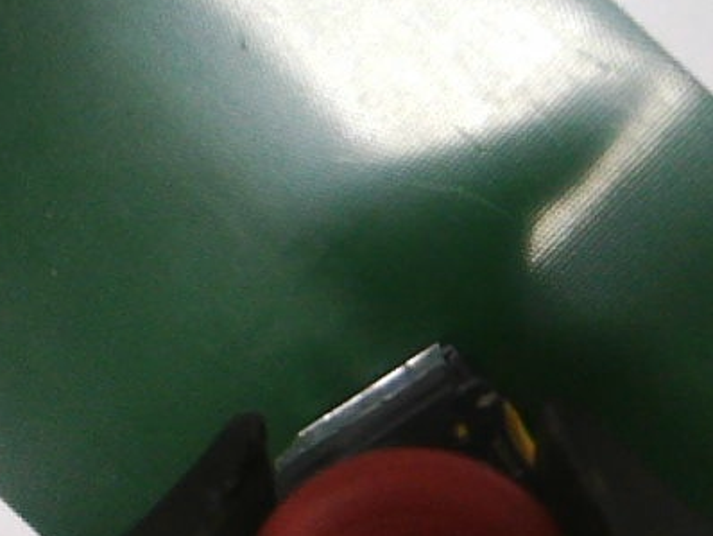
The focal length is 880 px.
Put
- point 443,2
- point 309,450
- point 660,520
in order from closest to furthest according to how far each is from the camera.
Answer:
1. point 660,520
2. point 309,450
3. point 443,2

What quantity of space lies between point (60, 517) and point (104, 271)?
49 millimetres

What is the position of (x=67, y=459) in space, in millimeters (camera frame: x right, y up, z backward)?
(-56, -37, -176)

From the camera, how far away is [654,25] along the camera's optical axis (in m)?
0.22

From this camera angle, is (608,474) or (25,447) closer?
(608,474)

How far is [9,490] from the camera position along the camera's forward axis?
0.18m

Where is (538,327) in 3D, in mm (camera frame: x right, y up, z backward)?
(34, -11, -163)

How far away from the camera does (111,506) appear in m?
0.18

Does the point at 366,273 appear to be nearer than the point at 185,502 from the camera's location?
No

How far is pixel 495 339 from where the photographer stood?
164mm

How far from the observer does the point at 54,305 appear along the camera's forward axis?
17.4 centimetres

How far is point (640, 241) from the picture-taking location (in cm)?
16.0

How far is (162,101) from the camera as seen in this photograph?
0.17 meters

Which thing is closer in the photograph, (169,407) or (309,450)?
(309,450)

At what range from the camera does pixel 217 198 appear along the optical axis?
0.554 feet

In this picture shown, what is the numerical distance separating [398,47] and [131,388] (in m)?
0.08

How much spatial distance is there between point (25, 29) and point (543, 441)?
4.96 inches

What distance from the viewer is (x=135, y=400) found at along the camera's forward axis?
173mm

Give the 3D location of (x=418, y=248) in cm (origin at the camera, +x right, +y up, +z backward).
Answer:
(1.2, 0.4, -16.5)

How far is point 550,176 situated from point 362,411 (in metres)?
0.06

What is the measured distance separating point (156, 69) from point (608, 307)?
96 mm

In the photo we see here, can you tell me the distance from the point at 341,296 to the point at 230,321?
2.2 cm

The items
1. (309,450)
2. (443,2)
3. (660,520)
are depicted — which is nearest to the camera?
(660,520)
